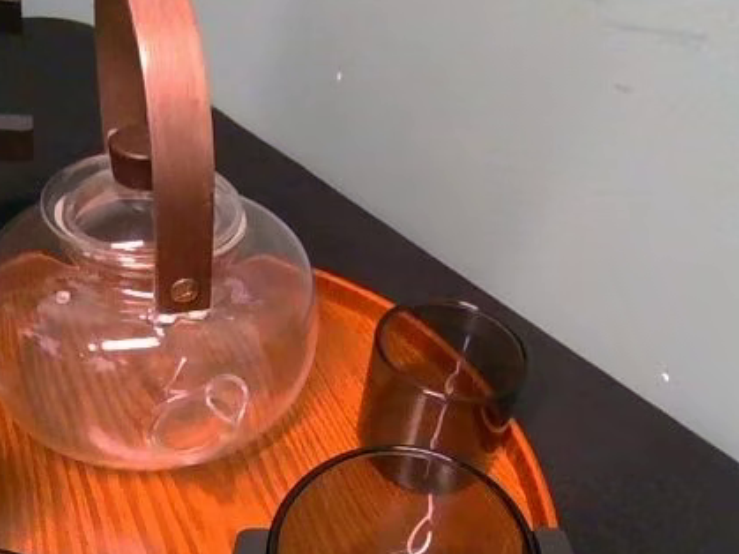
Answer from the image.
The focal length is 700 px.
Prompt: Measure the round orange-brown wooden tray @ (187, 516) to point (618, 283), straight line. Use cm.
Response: 25.7cm

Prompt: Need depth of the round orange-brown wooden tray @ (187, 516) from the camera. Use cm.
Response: 26.9cm

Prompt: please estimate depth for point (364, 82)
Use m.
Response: 0.493m

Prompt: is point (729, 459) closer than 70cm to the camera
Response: Yes

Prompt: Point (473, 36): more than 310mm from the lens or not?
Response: Yes

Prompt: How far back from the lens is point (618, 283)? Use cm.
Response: 38.5cm

